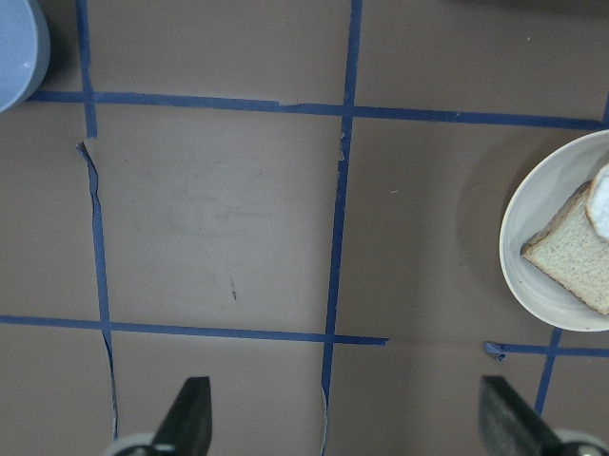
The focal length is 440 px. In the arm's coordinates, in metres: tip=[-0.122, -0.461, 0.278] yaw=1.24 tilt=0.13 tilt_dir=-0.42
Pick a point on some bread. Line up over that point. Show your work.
Bread: at (567, 249)
Spot straight below the gripper: (324, 218)
Gap right in the picture ≈ 0.231 m
Gap up in the picture ≈ -0.030 m
Picture right, in the arm's axes = (cos(yaw), sin(yaw)) = (cos(1.24), sin(1.24)) = (0.325, 0.946)
Picture up, in the arm's axes = (-sin(yaw), cos(yaw)) = (-0.946, 0.325)
Move = gap right × picture right + gap up × picture up = 0.231 × (0.325, 0.946) + (-0.030) × (-0.946, 0.325) = (0.103, 0.209) m
New position = tip + move = (-0.122, -0.461) + (0.103, 0.209) = (-0.019, -0.252) m
Distance to move = √(0.103² + 0.209²) = 0.233 m
Lined up already (within 0.02 m)? 0.233 ≥ 0.02, so no
